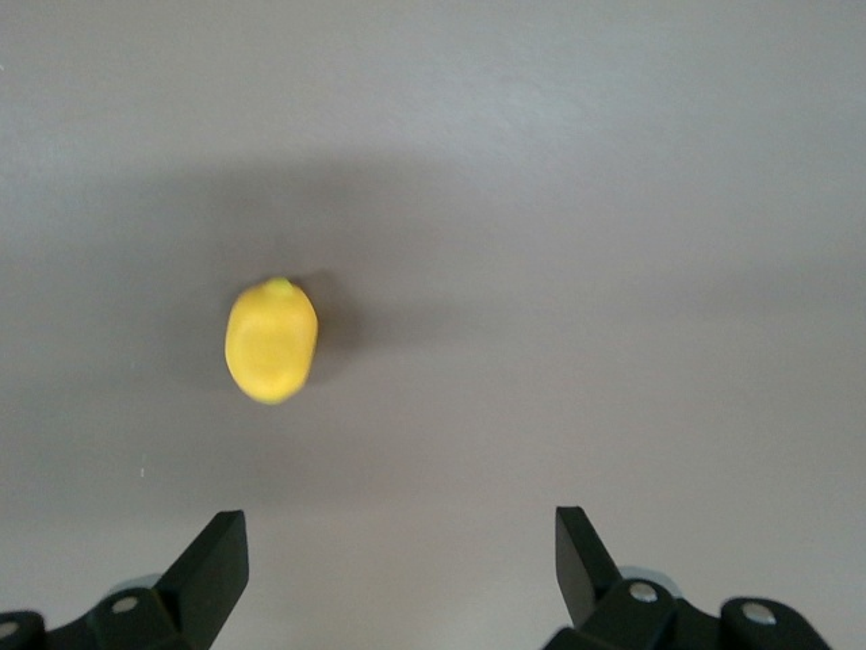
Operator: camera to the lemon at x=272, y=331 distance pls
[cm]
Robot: Looks like 35.9cm.
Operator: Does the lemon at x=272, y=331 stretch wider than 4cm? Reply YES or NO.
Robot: YES.
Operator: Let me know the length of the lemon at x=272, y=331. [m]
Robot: Maybe 0.090m.
